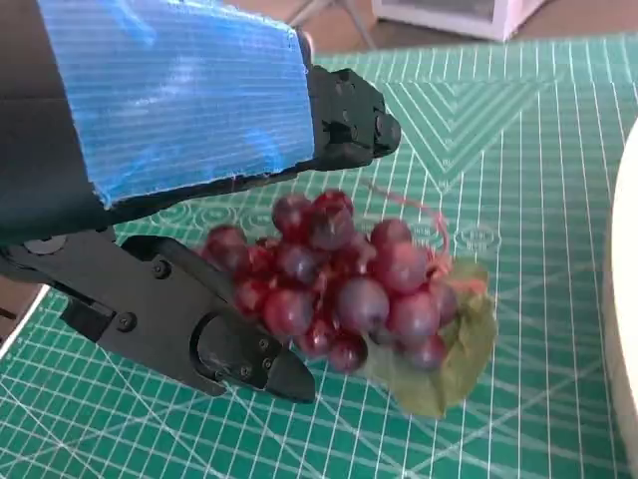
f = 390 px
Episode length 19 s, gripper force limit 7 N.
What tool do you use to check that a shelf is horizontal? A spirit level
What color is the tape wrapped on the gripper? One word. Blue
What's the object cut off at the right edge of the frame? It's a white object with a curved edge, only partly in view.
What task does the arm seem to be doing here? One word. Grasping
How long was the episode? 19 s
How far away from the viewer does point (369, 268) sit? 136mm
Camera distance of the grapes at (347, 287)? 132mm
